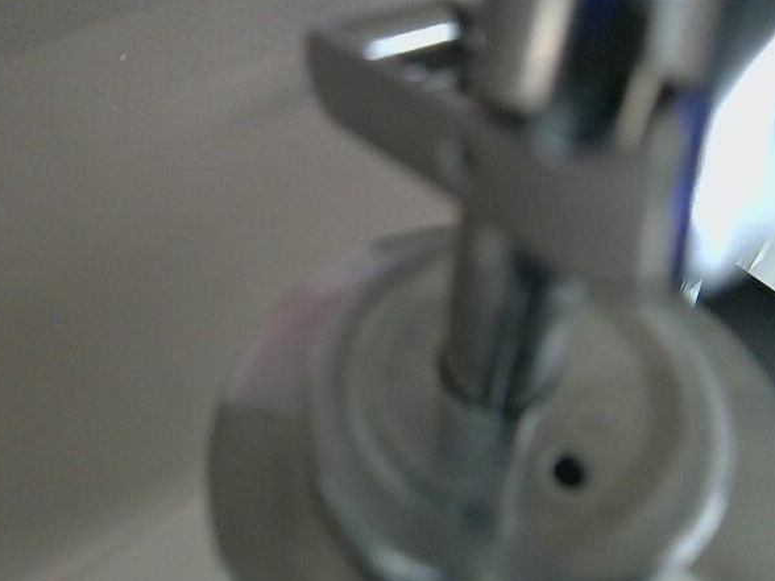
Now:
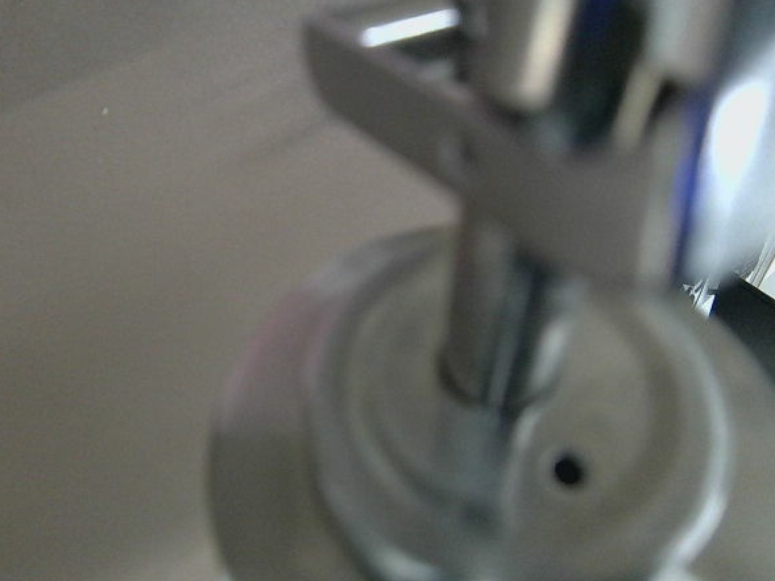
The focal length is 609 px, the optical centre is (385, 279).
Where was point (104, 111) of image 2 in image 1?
[117, 46]
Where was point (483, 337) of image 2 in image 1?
moved
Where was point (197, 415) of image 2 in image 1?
[187, 354]
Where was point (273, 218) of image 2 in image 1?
[273, 165]
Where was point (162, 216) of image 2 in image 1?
[166, 156]
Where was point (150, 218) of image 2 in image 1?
[155, 157]
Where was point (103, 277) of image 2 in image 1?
[105, 213]
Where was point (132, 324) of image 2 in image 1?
[131, 262]
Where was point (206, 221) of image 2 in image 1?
[208, 164]
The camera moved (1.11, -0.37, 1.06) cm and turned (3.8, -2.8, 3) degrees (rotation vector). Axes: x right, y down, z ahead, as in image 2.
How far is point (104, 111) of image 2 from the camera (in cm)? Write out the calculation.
Same point in image 1: (117, 46)
Lens distortion: small
With the camera's turn undone = (117, 46) rotated by (-3.8, 2.8, -3) degrees = (147, 108)
Shift in x = 147 - 104 = 43 px
Pixels from centre = 147 - 385 = -238 px
Depth = (focal length * move right - pixels from centre * move ahead) / shift = (609 * 1.11 - (-238) * 1.06) / 43 = (675.99 - (-252.28)) / 43 = 928.27 / 43 = 21.6 cm
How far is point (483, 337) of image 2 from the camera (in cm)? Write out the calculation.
Same point in image 1: it moved, so can't triangulate
Depth: about 11.1 cm
